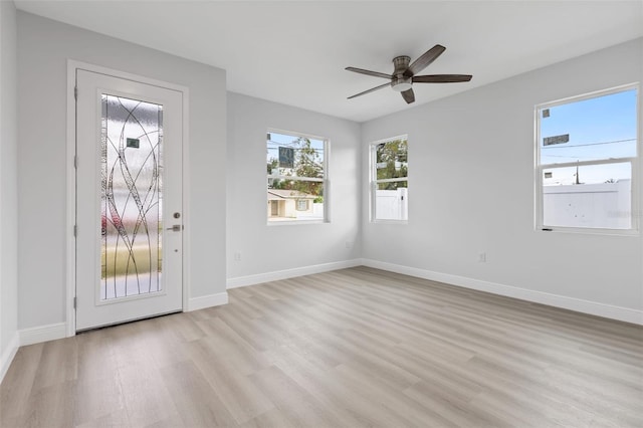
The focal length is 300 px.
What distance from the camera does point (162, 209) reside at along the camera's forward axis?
3301mm

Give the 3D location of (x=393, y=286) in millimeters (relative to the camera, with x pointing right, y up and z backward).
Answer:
(1090, -1105, -4527)

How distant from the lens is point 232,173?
4527mm

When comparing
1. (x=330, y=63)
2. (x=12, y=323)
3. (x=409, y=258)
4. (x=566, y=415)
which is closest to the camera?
(x=566, y=415)

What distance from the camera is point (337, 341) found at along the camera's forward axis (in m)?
2.70

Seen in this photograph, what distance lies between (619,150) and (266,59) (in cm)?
405

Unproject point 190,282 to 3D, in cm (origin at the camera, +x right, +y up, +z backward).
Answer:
(-153, -81, -349)

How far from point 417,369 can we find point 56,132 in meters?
3.73

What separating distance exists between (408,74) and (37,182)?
3758 millimetres

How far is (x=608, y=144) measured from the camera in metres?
3.33

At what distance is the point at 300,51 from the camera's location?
3328 millimetres

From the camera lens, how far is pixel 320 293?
13.7ft

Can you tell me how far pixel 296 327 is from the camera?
3023mm

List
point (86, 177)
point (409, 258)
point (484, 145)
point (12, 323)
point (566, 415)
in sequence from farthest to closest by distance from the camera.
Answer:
1. point (409, 258)
2. point (484, 145)
3. point (86, 177)
4. point (12, 323)
5. point (566, 415)

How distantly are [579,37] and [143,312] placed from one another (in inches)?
211

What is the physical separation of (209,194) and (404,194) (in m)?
3.42

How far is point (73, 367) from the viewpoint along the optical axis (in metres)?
2.25

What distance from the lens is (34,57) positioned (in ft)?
8.77

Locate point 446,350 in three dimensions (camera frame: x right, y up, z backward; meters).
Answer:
(1.05, -1.14, -2.50)

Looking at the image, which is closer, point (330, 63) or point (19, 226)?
point (19, 226)

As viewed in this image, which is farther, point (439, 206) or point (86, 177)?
point (439, 206)

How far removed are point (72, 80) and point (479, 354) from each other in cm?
438
